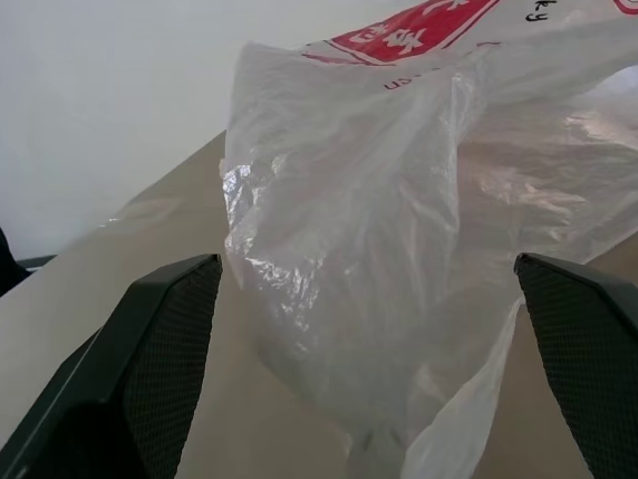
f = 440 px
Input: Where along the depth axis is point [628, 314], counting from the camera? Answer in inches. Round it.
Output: 3 inches
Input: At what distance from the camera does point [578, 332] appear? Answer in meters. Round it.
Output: 0.08 meters
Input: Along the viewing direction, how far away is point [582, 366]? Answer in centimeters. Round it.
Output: 8 centimeters
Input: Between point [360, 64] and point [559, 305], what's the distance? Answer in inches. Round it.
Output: 6 inches
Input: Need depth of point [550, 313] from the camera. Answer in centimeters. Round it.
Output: 9 centimeters
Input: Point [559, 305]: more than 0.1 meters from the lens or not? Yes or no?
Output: No
